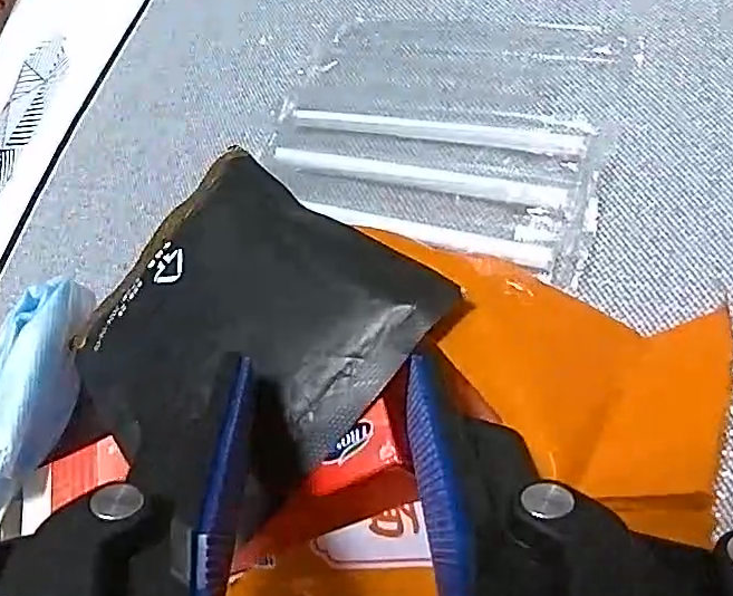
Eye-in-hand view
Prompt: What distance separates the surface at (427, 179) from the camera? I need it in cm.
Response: Its depth is about 17.3cm.

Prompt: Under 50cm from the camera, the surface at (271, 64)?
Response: yes

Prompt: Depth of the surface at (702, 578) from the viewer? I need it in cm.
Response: The camera is 7.2cm from the surface at (702, 578).

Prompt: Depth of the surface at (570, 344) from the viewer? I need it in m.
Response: Depth: 0.124m.

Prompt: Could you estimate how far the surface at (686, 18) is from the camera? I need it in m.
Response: It's roughly 0.155m from the lens.

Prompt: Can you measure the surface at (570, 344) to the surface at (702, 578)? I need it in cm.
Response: Roughly 5.8cm in a straight line.

